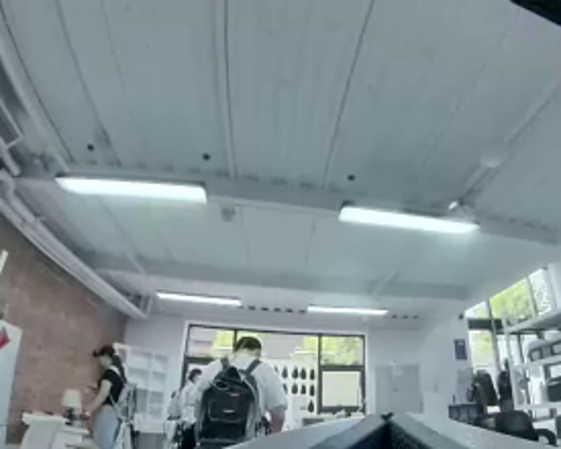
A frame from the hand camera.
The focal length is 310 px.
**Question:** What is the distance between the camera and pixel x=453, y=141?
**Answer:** Roughly 6.6 feet.

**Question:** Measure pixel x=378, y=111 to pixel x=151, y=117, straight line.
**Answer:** I'd say 5.4 feet.

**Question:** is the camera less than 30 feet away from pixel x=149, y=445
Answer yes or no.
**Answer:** yes

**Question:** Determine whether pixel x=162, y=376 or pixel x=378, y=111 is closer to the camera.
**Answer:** The closer one is pixel x=378, y=111.

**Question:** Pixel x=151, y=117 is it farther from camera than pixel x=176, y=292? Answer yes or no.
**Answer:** no

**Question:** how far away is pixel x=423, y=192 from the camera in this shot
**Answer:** It's about 8.3 feet away.

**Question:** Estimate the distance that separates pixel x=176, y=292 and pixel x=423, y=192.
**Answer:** About 12.9 feet.

